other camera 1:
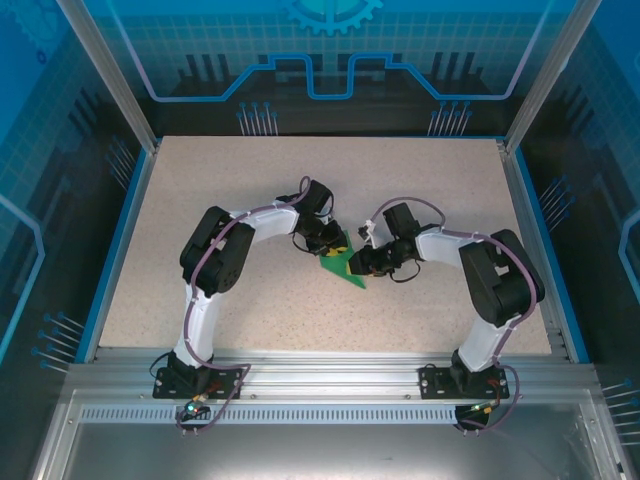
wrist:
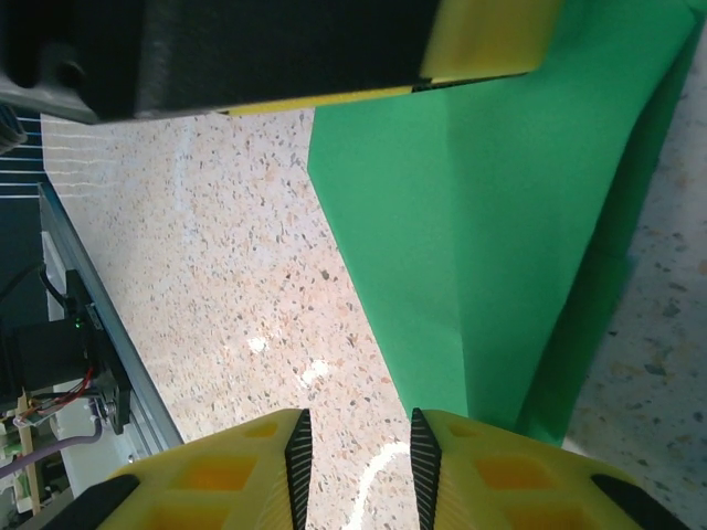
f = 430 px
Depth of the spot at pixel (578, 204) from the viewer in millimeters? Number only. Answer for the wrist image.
85

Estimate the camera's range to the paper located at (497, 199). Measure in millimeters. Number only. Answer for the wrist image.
97

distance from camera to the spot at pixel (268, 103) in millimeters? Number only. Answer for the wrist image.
51

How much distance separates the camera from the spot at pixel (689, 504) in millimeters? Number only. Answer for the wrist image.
79

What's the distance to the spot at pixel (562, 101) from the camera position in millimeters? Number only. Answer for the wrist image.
84

